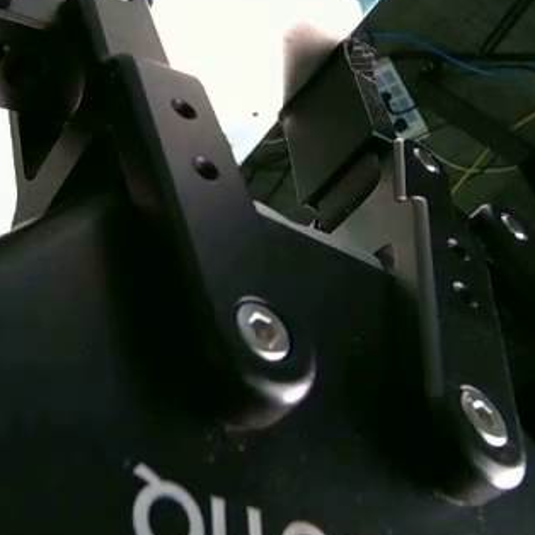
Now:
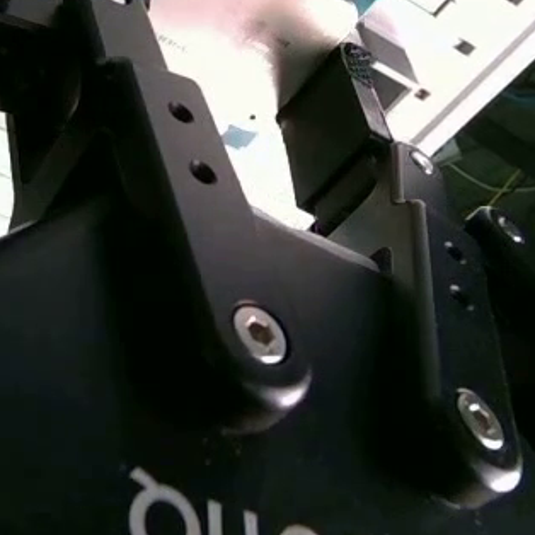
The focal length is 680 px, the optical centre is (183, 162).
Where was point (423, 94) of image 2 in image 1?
hidden
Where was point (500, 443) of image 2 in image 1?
on the gripper
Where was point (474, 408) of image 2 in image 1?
on the gripper
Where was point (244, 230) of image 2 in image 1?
on the gripper
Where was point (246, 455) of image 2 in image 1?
on the gripper
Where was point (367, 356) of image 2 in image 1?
on the gripper
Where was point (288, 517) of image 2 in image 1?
on the gripper
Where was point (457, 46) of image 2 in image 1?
out of view
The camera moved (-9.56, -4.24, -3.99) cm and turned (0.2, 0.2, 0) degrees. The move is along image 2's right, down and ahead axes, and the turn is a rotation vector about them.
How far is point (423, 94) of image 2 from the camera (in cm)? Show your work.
In image 1: hidden, so can't triangulate
Depth ≈ 43.9 cm
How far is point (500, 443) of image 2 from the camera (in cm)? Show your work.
In image 1: it moves with the camera, so can't triangulate
Depth ≈ 7.5 cm
